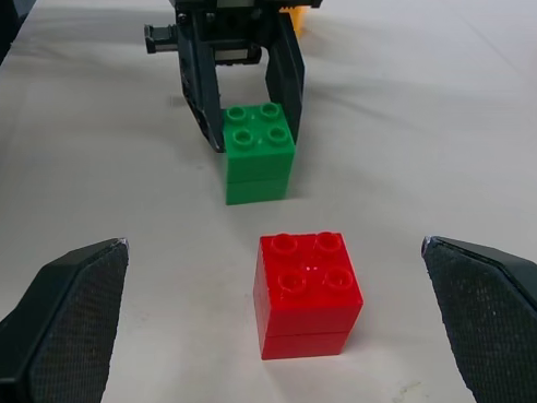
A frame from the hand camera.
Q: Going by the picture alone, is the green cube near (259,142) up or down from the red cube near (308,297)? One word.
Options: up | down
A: up
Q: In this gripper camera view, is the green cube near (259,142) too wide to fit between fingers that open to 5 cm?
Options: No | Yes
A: No
